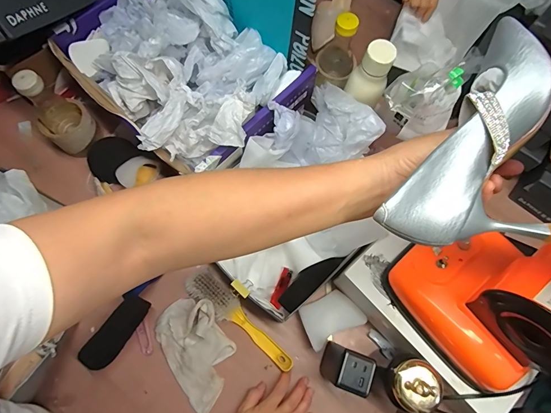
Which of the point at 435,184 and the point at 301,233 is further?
the point at 301,233

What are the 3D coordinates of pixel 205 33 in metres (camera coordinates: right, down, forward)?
(-0.130, -0.321, 0.634)

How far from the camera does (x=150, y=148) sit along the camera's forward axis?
0.548 metres

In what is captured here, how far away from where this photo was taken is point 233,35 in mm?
622

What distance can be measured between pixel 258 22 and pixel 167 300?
0.525 meters

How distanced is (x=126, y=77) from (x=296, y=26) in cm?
29.2

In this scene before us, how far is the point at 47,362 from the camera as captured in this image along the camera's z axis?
1.708 feet

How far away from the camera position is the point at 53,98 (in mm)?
635

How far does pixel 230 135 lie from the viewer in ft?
1.749

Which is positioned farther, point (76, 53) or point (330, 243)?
point (76, 53)

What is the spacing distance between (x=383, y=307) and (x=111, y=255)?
0.420 m

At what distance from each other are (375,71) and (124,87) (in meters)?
0.417

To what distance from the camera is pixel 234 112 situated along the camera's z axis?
523 millimetres

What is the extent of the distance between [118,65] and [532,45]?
0.550 meters

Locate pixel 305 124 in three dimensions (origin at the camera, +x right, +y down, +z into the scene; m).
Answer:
(0.055, -0.150, 0.623)

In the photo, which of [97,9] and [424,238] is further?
[97,9]

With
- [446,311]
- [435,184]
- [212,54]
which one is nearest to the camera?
[435,184]

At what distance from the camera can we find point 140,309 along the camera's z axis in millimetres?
587

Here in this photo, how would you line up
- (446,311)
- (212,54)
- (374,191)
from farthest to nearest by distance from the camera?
(212,54) → (446,311) → (374,191)

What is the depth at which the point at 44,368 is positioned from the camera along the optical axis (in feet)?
1.691

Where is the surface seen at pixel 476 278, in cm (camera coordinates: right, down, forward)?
(27.4, 9.8, 46.6)

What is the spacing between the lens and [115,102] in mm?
600

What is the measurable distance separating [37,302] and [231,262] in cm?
39.5
